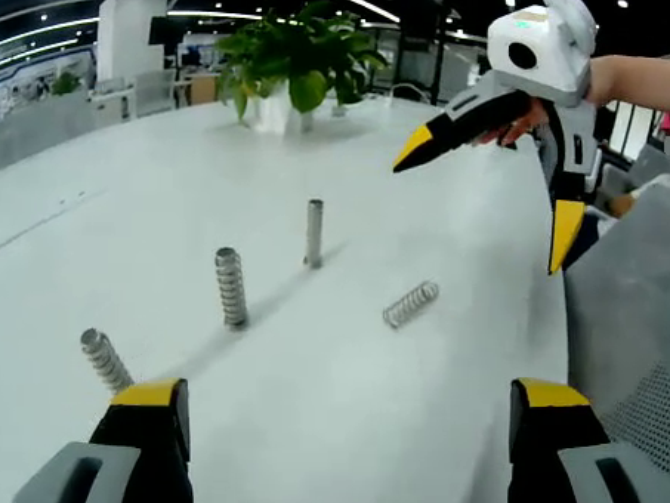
| viewer distance to the surface at [485, 360] | 19 cm |
| 3D dist the loose spring at [411, 305] to the surface at [209, 107] | 110 cm |
